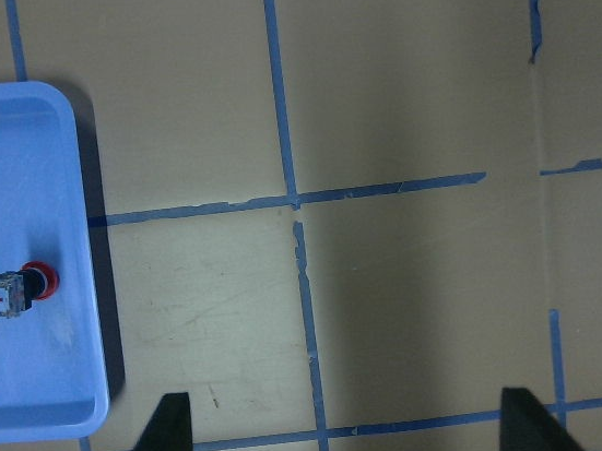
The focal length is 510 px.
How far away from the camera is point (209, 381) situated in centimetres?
50.7

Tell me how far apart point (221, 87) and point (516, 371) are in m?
0.40

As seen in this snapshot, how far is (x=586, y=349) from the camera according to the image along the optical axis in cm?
50.2

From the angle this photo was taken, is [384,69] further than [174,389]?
No

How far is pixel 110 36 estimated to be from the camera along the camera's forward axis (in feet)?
1.54

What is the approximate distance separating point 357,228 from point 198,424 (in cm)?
25.4

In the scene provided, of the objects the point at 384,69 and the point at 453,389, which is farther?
the point at 453,389

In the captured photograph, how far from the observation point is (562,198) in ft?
1.59

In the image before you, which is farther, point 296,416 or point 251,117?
point 296,416

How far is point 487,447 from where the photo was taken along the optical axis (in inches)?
20.25

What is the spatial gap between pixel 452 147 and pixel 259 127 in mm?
184

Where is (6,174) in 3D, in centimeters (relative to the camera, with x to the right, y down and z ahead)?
(-28.1, -4.9, 48.3)

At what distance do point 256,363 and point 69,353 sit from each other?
0.18m

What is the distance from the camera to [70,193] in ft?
1.50

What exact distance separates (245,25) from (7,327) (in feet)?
1.22

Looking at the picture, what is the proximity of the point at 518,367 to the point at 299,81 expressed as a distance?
35.2 cm

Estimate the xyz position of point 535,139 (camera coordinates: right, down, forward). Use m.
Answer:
(0.222, -0.082, 0.478)

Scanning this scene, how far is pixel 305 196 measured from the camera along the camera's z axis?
1.592 ft

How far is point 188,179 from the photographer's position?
0.48 metres

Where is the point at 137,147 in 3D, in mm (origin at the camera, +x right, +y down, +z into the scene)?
(-156, -74, 481)

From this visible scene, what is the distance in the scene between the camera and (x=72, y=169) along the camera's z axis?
455 millimetres
